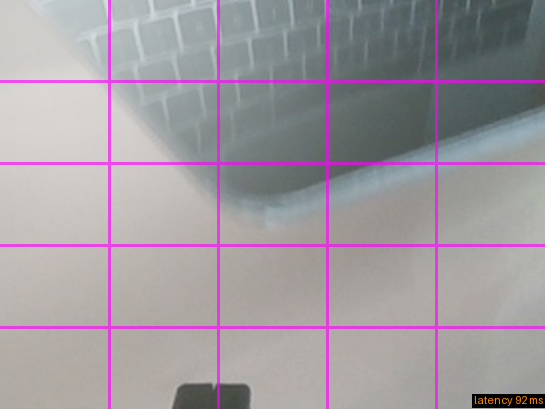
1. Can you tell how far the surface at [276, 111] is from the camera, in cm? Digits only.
13.8
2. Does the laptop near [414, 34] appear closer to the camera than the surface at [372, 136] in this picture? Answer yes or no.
no
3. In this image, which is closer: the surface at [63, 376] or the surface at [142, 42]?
surface at [142, 42]
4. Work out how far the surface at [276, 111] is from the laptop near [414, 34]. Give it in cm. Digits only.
5.0
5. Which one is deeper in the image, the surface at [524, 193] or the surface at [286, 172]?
surface at [524, 193]
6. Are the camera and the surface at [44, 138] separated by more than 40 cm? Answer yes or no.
no
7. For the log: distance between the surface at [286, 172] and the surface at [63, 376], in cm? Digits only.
30.9
